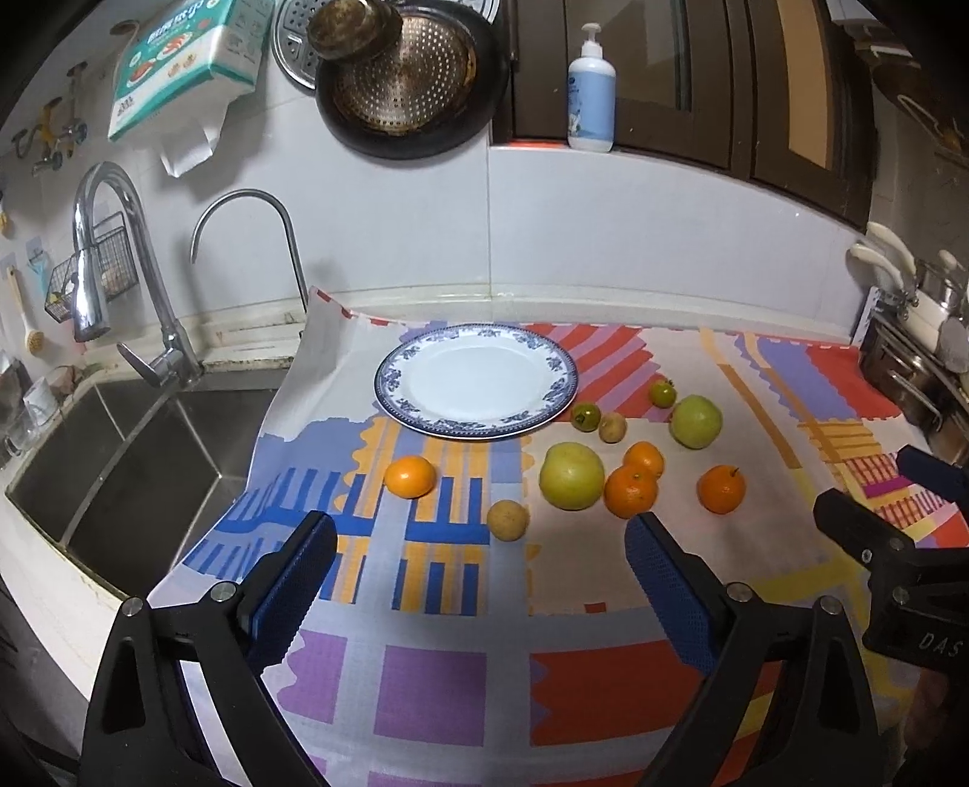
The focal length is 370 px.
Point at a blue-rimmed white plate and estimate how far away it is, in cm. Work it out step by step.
Location: (472, 381)
Edges: (375, 381), (577, 381)
Size in the image = 577 − 375 = 202 px
True size ≈ 21.5 cm
Depth = focal length × true size / size in the image = 370 × 21.5 / 202 = 39.4 cm
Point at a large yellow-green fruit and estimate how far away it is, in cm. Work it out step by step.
Location: (573, 474)
Edges: (563, 509), (581, 444)
Size in the image = √((581 − 563)² + (509 − 444)²) = 67 px
True size ≈ 4.9 cm
Depth = focal length × true size / size in the image = 370 × 4.9 / 67 = 27.1 cm
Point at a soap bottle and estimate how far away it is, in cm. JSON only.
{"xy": [597, 126], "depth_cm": 33.8}
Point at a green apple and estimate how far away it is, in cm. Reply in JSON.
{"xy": [697, 419], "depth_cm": 29.3}
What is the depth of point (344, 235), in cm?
43.7
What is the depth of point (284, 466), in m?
0.318
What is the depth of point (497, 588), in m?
0.224
